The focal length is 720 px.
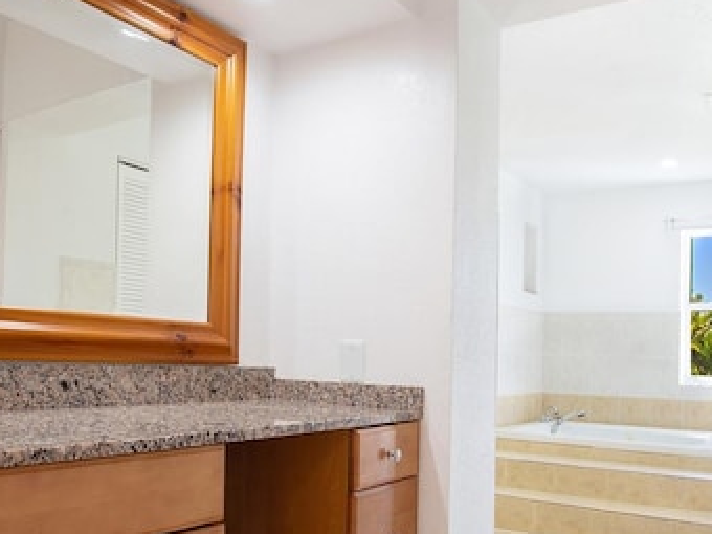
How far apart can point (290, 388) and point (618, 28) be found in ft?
6.36

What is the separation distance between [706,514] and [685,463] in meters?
0.38

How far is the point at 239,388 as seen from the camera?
7.18ft

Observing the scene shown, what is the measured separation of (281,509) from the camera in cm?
188

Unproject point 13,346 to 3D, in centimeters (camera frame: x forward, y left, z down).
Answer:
(163, 77, 18)

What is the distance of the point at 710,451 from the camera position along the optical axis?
4.26 meters

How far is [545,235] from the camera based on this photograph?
5898mm

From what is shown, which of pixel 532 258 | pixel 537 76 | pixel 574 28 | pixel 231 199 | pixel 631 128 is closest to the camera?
pixel 231 199

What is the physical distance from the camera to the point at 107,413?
5.58 ft

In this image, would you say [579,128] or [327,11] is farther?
[579,128]

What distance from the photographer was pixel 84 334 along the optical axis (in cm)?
178

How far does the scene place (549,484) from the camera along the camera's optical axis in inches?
165

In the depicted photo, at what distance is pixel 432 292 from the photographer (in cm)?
204

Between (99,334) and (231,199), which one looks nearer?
(99,334)

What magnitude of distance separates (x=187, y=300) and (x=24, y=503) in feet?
3.33

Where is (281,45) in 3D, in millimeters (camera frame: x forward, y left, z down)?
(2356, 235, -705)

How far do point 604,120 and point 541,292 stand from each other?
2.08 metres

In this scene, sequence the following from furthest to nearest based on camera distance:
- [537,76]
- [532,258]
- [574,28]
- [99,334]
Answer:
[532,258], [537,76], [574,28], [99,334]

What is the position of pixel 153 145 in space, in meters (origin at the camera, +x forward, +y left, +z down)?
(2.06, 0.57, -0.34)

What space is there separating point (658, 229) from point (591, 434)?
167cm

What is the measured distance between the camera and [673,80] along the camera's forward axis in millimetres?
3415

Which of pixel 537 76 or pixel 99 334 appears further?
pixel 537 76

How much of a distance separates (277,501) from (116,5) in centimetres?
137
